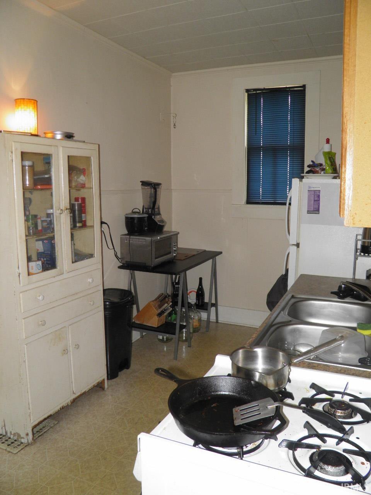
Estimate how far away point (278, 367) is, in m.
1.107
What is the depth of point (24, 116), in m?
2.210
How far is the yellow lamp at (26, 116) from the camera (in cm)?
227.5
